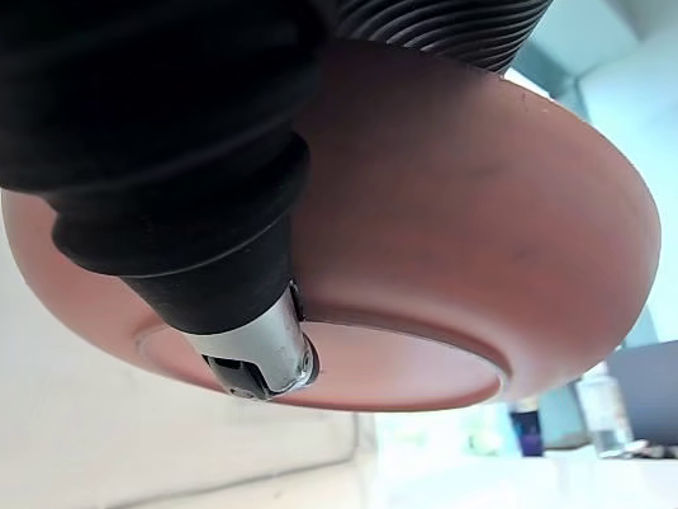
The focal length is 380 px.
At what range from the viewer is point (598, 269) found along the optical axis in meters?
0.104

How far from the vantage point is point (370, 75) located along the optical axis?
7.7 cm

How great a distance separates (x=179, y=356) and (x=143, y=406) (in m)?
0.523

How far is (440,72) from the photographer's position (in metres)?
0.079

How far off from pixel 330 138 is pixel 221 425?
678 millimetres

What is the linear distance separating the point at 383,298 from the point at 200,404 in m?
0.649

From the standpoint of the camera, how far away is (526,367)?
5.11 inches

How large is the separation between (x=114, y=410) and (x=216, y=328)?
0.617 metres

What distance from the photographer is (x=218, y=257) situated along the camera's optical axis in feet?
0.197

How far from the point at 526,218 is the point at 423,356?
0.099m

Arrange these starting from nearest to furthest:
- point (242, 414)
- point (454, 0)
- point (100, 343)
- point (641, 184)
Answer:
point (454, 0) < point (641, 184) < point (100, 343) < point (242, 414)

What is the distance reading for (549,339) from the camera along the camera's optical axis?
11.8 centimetres

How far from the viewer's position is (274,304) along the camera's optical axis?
3.35 inches

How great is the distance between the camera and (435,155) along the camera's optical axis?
8.2 centimetres

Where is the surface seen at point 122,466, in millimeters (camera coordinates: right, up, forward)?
(-321, -313, 538)

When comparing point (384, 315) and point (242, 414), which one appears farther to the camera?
point (242, 414)

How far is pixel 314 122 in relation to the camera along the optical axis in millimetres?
78

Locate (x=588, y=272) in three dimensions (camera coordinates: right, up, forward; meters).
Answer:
(0.065, -0.005, 0.103)

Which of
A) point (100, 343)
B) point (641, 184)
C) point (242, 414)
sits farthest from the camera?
point (242, 414)

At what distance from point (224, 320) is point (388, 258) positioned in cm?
3.9

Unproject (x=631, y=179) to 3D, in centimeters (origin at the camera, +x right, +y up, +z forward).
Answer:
(7.4, 1.9, 10.2)

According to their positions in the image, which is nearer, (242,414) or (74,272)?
(74,272)

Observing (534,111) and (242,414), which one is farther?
(242,414)
